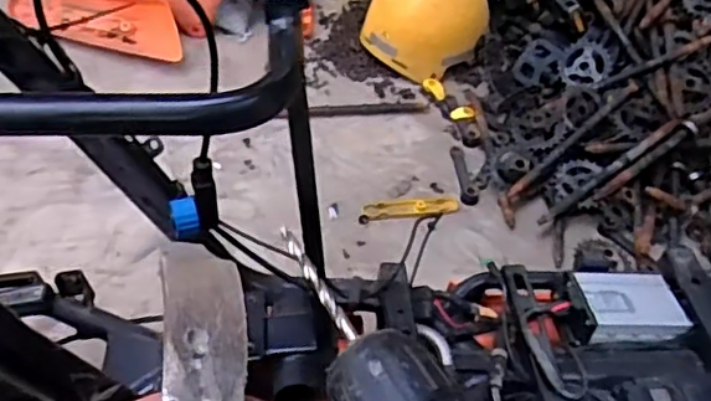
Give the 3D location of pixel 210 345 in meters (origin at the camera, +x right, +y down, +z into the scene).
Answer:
(-0.044, 0.044, 0.223)

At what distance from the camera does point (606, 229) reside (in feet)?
3.795

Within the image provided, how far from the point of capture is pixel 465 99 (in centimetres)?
134.1

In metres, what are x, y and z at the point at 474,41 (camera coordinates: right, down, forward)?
(0.226, -0.301, 1.385)

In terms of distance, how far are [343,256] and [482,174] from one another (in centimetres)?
29.3

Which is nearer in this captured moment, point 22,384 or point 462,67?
point 22,384

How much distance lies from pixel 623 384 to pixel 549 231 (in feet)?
1.606

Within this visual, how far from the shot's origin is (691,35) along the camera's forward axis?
1.244m

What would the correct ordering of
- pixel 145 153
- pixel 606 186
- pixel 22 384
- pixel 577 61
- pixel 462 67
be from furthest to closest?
pixel 462 67
pixel 577 61
pixel 606 186
pixel 145 153
pixel 22 384

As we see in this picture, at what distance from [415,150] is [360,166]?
124mm

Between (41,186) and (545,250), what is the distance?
786mm

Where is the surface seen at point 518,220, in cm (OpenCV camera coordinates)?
(25.6, 3.1, 115.2)

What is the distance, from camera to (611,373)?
668mm

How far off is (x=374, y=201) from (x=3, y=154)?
59.3cm

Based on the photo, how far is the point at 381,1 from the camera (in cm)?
132.5

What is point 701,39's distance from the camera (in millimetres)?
1237

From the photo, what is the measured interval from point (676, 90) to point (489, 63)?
35.8 centimetres

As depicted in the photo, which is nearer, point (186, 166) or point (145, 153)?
point (145, 153)

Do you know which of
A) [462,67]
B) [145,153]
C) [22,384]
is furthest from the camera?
[462,67]

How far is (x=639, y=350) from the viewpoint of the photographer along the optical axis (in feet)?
2.301

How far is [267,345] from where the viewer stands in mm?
595

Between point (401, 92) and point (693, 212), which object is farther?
point (401, 92)

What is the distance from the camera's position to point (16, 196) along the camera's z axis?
1.104 m
